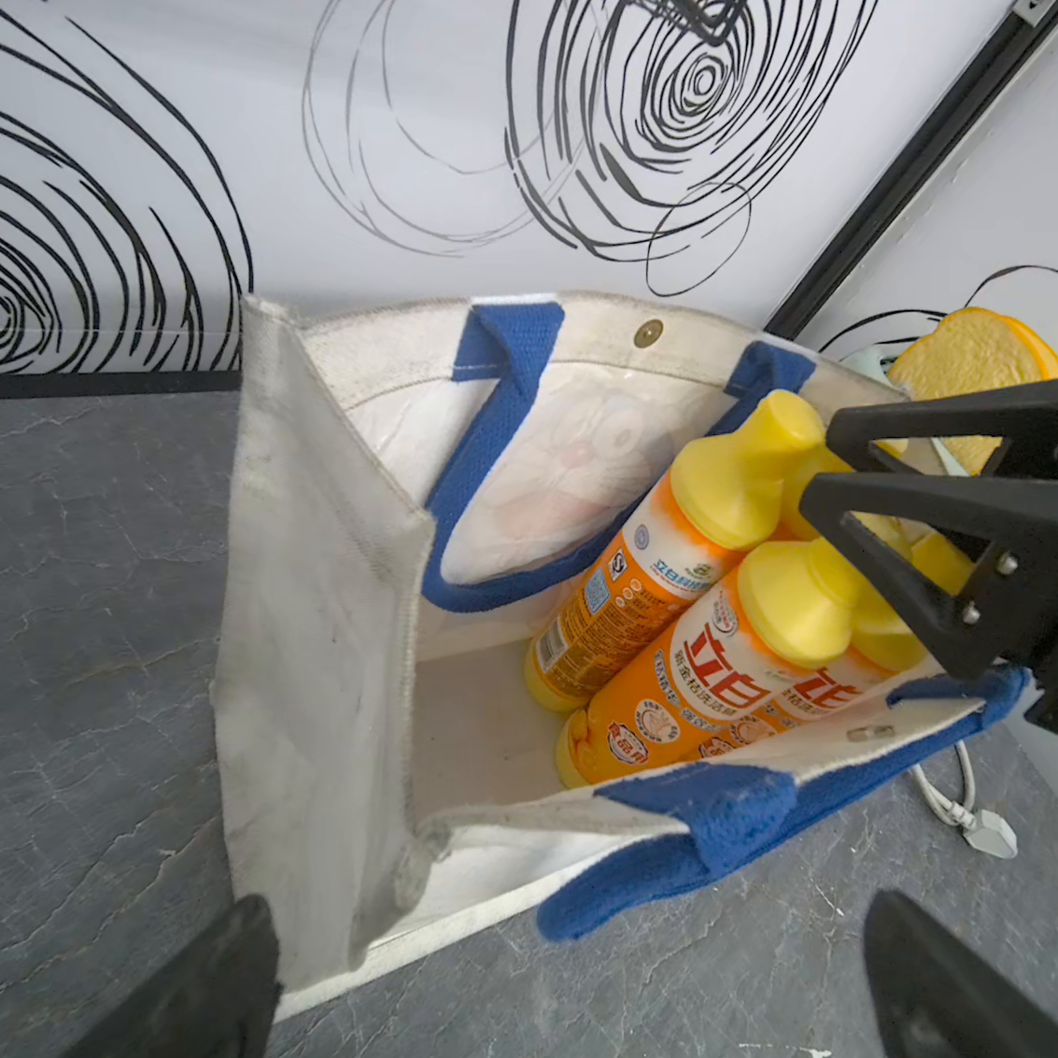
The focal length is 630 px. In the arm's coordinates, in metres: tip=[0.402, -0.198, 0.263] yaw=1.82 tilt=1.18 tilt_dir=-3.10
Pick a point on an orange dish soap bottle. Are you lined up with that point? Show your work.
Orange dish soap bottle: pixel (709, 509)
Where the gripper would land, going straight down: (316, 1023)
Offset right in the picture: about 0.097 m
Offset up in the picture: about 0.163 m
Picture right, in the arm's axes = (cos(yaw), sin(yaw)) = (cos(1.82), sin(1.82)) = (-0.247, 0.969)
Picture up, in the arm's axes = (-sin(yaw), cos(yaw)) = (-0.969, -0.247)
Move = offset right * picture right + offset up * picture up = 0.097 * (-0.247, 0.969) + 0.163 * (-0.969, -0.247) = (-0.182, 0.054) m
New position = tip + move = (0.402, -0.198) + (-0.182, 0.054) = (0.220, -0.144) m
Distance to move = sqrt((-0.182)^2 + 0.054^2) = 0.190 m
Lined up (within 0.02 m)? 0.190 >= 0.02, so no
